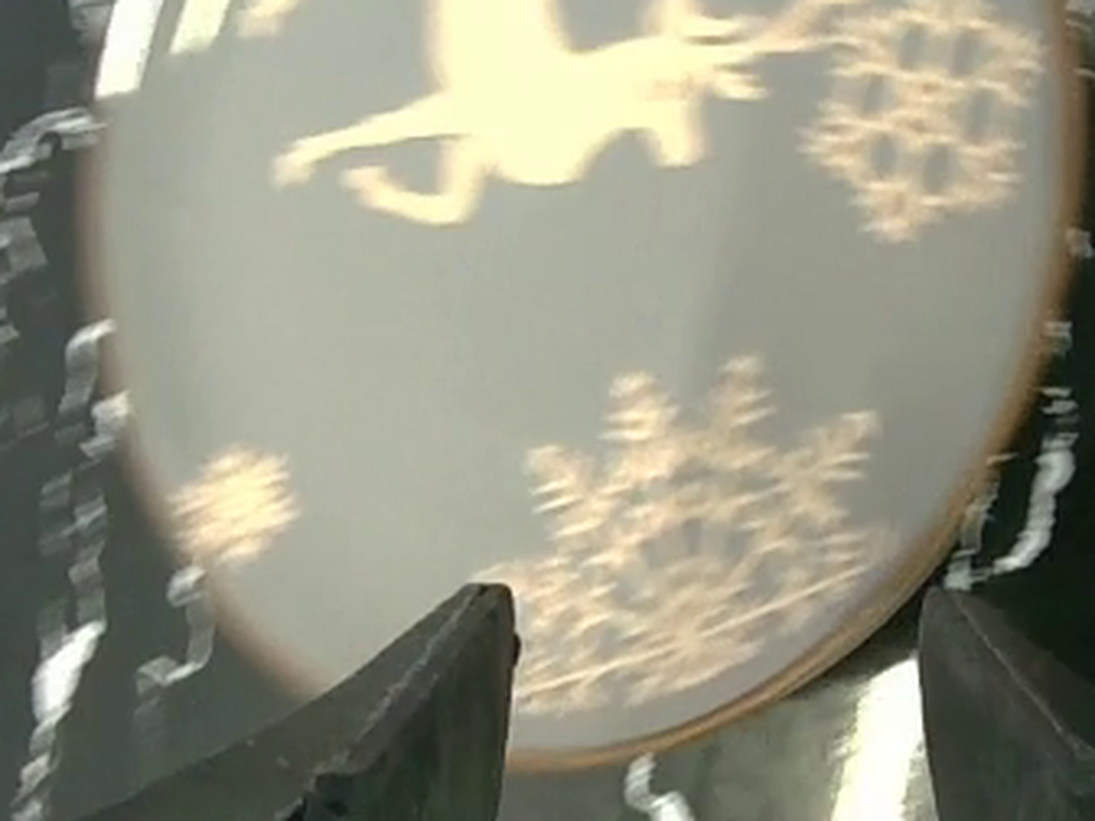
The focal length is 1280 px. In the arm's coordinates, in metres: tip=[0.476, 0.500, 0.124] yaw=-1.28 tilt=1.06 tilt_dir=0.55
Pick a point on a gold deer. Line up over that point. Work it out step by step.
Gold deer: at (513, 76)
Spot straight below the gripper: (872, 622)
Offset right in the image ≈ -0.071 m
Offset up in the image ≈ 0.106 m
Image right, in the arm's axes = (cos(yaw), sin(yaw)) = (cos(-1.28), sin(-1.28)) = (0.287, -0.958)
Image up, in the arm's axes = (-sin(yaw), cos(yaw)) = (0.958, 0.287)
Move = offset right × image right + offset up × image up = -0.071 × (0.287, -0.958) + 0.106 × (0.958, 0.287) = (0.081, 0.098) m
New position = tip + move = (0.476, 0.500) + (0.081, 0.098) = (0.557, 0.598) m
Length of the move = √(0.081² + 0.098²) = 0.127 m
Already lined up (within 0.02 m)? 0.127 ≥ 0.02, so no
